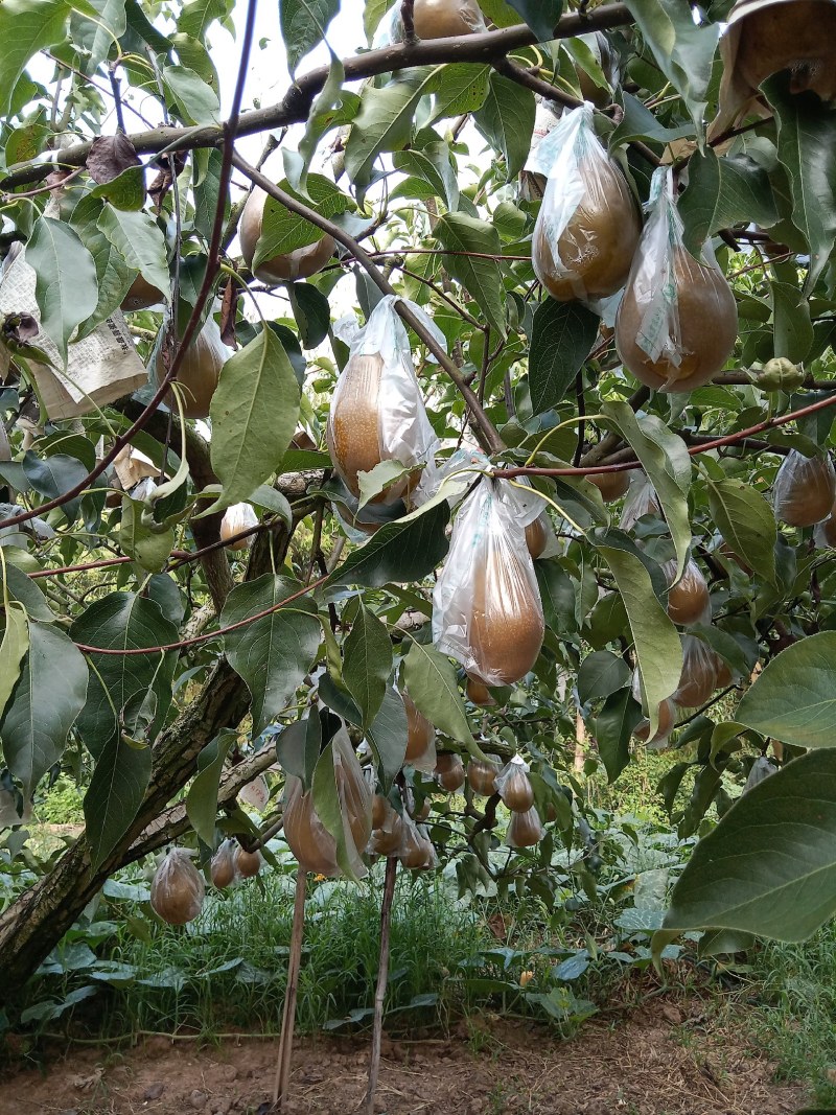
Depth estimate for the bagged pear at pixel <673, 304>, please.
85.6 centimetres.
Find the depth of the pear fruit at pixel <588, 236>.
86.1 centimetres.
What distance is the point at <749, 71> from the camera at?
74.4 centimetres.
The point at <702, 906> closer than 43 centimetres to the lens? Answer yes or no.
No.
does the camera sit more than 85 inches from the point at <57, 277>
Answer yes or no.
No.
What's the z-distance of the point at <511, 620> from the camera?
92.6 centimetres.
